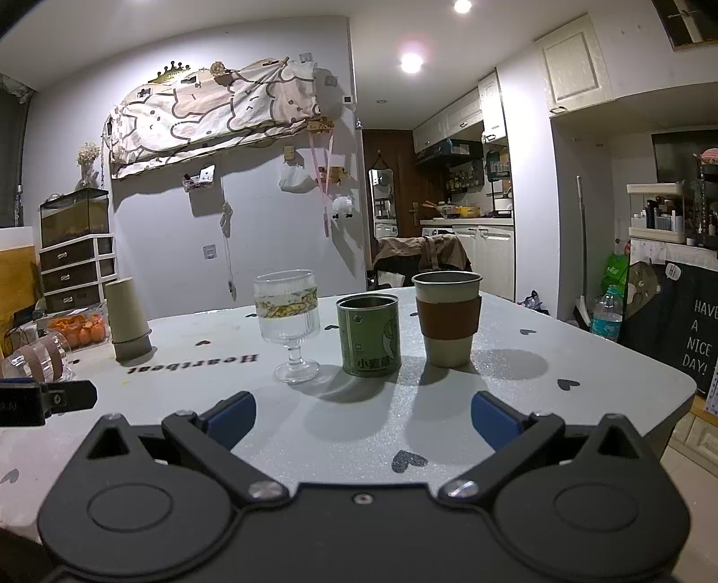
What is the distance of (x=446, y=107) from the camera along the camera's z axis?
2.491m

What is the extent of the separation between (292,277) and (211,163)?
1.113 meters

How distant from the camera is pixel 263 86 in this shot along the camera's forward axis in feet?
3.647

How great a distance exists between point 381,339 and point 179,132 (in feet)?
4.265

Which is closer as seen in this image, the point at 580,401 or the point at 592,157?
the point at 580,401

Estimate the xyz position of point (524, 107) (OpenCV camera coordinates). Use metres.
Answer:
(0.917, -1.187, 1.519)

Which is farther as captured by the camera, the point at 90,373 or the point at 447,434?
the point at 90,373

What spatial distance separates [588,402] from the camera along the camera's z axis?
25.9cm

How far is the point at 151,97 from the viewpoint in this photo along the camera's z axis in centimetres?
100.5

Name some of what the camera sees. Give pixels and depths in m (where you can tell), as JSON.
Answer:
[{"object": "green tin", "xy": [369, 334], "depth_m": 0.362}, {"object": "ribbed stemmed glass", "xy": [290, 323]}, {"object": "sleeved cup", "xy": [448, 319], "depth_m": 0.362}]

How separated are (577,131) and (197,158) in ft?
6.307

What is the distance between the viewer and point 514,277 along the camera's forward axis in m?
1.985

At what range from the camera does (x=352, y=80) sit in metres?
1.201

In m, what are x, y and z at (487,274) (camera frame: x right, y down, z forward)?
(0.890, -0.273, 2.343)

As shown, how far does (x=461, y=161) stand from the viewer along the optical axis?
3.034 m

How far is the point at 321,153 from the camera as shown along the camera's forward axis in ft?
4.092

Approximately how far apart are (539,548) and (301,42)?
5.450ft

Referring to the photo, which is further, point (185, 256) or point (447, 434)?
point (185, 256)
